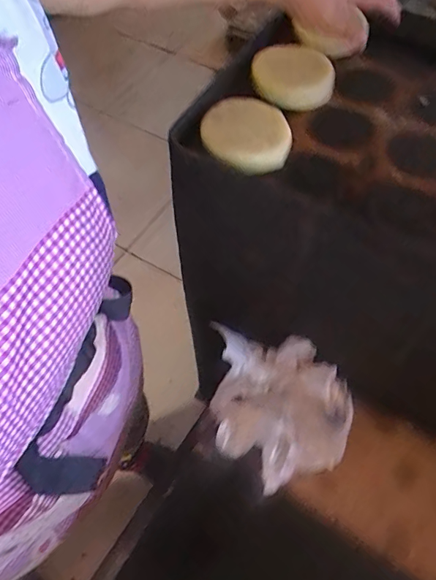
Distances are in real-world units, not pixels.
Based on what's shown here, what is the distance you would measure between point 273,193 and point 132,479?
0.952m

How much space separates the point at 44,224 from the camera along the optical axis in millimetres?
238

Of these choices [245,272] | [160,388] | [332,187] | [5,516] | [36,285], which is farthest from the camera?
[160,388]

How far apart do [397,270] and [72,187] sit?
325mm

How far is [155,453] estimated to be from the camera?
1.110m

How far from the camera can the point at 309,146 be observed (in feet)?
1.551

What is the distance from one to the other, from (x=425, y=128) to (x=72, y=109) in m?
0.407

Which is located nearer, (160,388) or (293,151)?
(293,151)

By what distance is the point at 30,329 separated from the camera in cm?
23.7

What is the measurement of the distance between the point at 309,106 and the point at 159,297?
36.51 inches

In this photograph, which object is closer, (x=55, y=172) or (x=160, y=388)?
(x=55, y=172)

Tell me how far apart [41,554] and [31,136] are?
518 mm

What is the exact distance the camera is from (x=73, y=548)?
3.745 feet

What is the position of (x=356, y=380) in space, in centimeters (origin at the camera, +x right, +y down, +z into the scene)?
(21.1, 13.9, 64.7)

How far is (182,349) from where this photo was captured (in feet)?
4.503

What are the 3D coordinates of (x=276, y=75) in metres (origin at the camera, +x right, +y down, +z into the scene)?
(0.071, -0.258, 0.511)

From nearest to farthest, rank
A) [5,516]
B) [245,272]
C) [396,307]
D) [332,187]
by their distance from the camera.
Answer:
[5,516]
[332,187]
[396,307]
[245,272]

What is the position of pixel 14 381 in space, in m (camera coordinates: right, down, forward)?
(-0.110, 0.050, 0.231)

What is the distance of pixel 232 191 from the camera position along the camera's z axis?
1.523 ft

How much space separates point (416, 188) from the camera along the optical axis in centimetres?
44.8

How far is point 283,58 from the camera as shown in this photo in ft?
1.665

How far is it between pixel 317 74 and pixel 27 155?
39.0cm

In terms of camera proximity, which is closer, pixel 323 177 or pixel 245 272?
pixel 323 177
